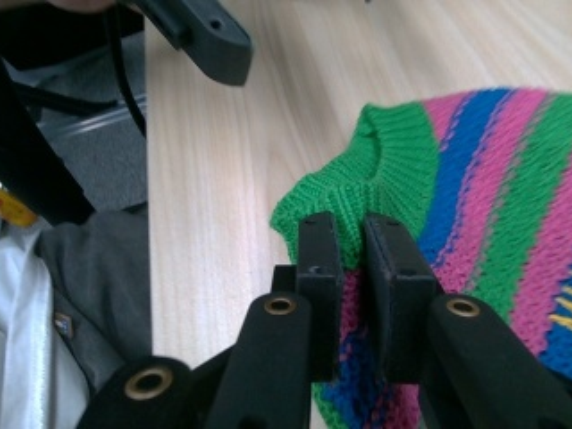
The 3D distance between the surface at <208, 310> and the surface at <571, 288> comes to 5.2in.
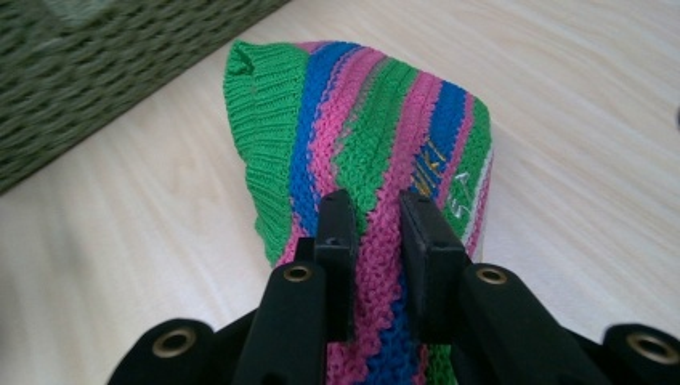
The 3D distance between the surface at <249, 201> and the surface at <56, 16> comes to 7.0in.
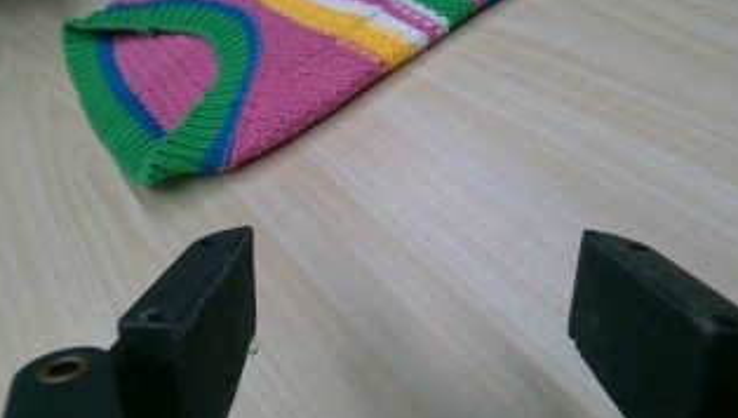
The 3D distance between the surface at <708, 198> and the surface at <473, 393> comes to 3.3in.
